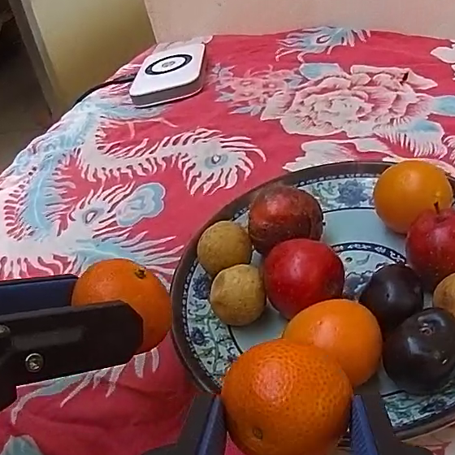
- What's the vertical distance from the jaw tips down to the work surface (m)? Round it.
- 0.04 meters.
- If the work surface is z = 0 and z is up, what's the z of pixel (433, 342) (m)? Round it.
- 0.03 meters.
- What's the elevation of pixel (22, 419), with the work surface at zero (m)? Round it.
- 0.00 meters.
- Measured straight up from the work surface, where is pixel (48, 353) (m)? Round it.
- 0.07 meters.
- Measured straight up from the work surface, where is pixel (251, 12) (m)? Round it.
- 0.03 meters.
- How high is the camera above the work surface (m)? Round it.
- 0.16 meters.
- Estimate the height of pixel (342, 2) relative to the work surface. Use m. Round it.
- 0.04 meters.
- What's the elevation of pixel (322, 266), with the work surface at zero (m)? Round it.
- 0.03 meters.
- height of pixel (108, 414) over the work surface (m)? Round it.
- 0.00 meters.
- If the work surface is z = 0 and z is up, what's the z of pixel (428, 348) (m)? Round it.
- 0.03 meters.
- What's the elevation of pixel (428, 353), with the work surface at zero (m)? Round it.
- 0.03 meters.
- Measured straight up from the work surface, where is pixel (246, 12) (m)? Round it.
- 0.03 meters.
